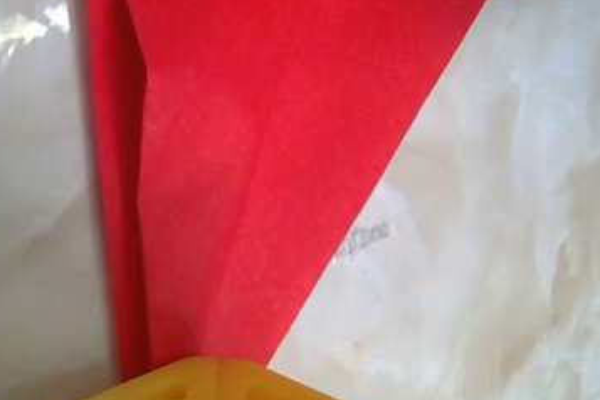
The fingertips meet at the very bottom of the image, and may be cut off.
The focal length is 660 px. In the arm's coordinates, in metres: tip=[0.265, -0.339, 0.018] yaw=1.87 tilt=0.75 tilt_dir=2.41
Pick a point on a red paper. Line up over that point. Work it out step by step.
Red paper: at (300, 15)
Spot straight below the gripper: (198, 381)
Gap right in the picture ≈ 0.018 m
Gap up in the picture ≈ 0.054 m
Picture right, in the arm's axes = (cos(yaw), sin(yaw)) = (cos(1.87), sin(1.87)) = (-0.295, 0.956)
Picture up, in the arm's axes = (-sin(yaw), cos(yaw)) = (-0.956, -0.295)
Move = gap right * picture right + gap up * picture up = 0.018 * (-0.295, 0.956) + 0.054 * (-0.956, -0.295) = (-0.057, 0.001) m
Target = tip + move = (0.265, -0.339) + (-0.057, 0.001) = (0.208, -0.338) m
Length of the move = sqrt((-0.057)^2 + 0.001^2) = 0.057 m
Lined up to begin with (within 0.02 m)? 0.057 >= 0.02, so no
